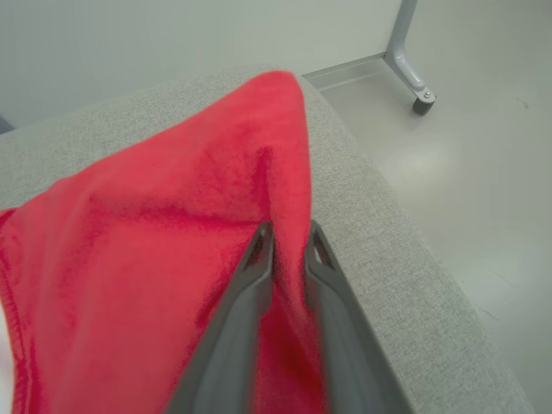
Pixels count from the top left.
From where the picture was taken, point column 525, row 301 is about 51.1 cm away.
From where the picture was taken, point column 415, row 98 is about 82.8 cm away.
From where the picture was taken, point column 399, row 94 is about 83.5 cm away.
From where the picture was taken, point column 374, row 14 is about 66.8 cm away.
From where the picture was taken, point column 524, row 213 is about 62.3 cm away.
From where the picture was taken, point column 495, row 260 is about 55.6 cm away.
